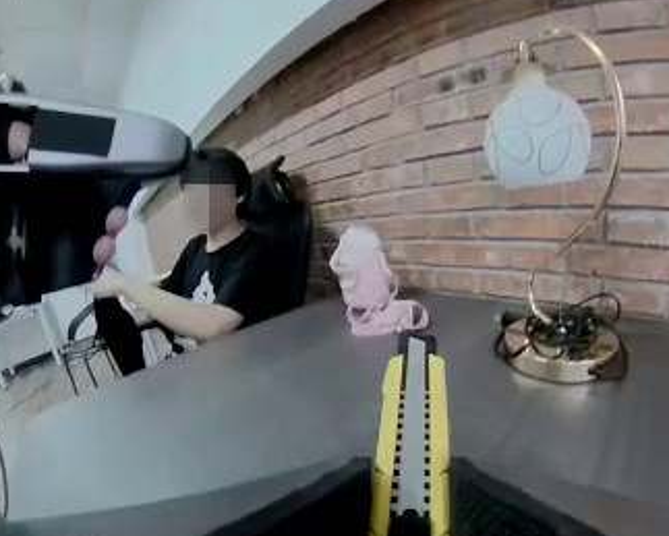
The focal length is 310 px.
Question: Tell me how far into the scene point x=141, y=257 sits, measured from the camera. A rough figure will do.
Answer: 345 cm

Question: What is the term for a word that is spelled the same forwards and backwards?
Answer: A palindrome

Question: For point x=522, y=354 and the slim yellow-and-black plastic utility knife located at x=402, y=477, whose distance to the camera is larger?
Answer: point x=522, y=354

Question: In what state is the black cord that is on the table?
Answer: The cord is bundled up in loops.

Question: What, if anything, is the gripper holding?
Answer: A yellow-and-black utility knife

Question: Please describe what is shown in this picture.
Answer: A gripper holds a yellow-and-black tool over a dark tabletop bearing a pink item and a lamp with a white shade, with a brick wall behind and a seated person in a black shirt to the left.

